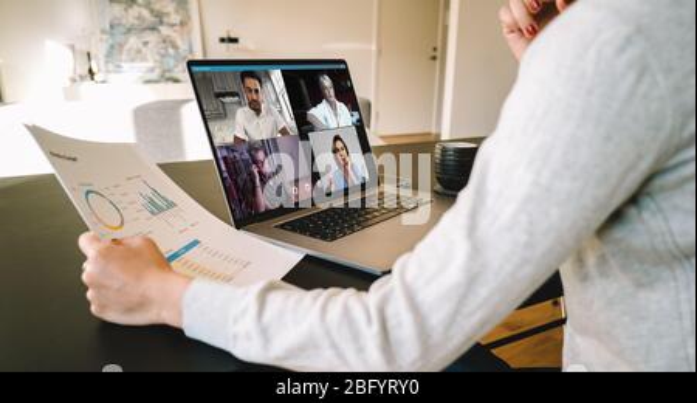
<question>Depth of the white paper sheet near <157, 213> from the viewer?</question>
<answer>approx. 72.5 cm</answer>
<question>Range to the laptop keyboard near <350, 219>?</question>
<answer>approx. 80.8 cm</answer>
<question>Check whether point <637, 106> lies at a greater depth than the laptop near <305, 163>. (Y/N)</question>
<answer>N</answer>
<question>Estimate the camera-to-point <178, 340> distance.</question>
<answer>approx. 56.1 cm</answer>
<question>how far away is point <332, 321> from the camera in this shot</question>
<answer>approx. 51.3 cm</answer>
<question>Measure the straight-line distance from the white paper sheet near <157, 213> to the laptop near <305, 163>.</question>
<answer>approx. 23.6 cm</answer>
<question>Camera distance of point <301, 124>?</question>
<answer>approx. 88.1 cm</answer>
